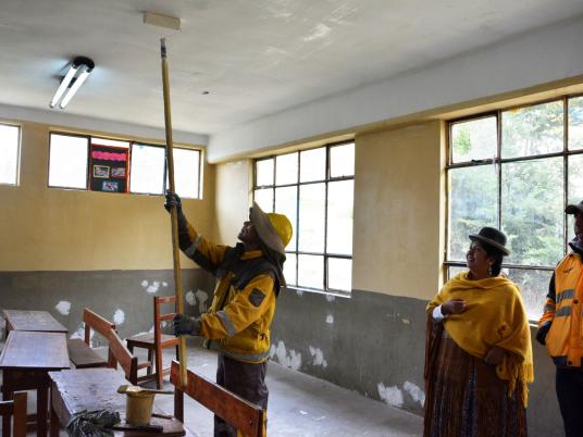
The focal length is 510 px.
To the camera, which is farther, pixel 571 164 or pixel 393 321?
pixel 393 321

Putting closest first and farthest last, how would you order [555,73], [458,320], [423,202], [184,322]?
[184,322]
[458,320]
[555,73]
[423,202]

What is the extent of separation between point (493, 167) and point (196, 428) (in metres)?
2.98

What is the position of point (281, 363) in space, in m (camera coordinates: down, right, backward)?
(1.68, -0.12, -5.85)

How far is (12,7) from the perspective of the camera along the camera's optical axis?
317 centimetres

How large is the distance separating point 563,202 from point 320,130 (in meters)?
2.50

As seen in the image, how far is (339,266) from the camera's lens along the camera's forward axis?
17.3 ft

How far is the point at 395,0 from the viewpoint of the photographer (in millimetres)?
2960

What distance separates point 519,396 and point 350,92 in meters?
3.10

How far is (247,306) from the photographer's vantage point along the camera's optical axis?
2304 mm

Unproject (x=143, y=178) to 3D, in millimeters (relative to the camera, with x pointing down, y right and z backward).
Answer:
(-536, -2006, -6843)

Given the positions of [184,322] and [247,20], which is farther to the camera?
[247,20]

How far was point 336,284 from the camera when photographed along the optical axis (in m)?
5.31

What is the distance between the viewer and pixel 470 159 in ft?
13.2

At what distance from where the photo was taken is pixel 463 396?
8.70 feet

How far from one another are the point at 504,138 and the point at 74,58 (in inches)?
136

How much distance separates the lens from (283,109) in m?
5.68

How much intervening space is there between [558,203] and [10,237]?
5.66 m

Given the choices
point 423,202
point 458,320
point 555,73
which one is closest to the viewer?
point 458,320

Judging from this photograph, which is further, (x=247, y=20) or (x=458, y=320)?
(x=247, y=20)

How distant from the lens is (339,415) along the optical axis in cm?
421

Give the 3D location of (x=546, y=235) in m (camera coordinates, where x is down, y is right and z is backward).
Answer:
(0.12, 1.75, -3.48)

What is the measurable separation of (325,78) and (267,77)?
525 mm
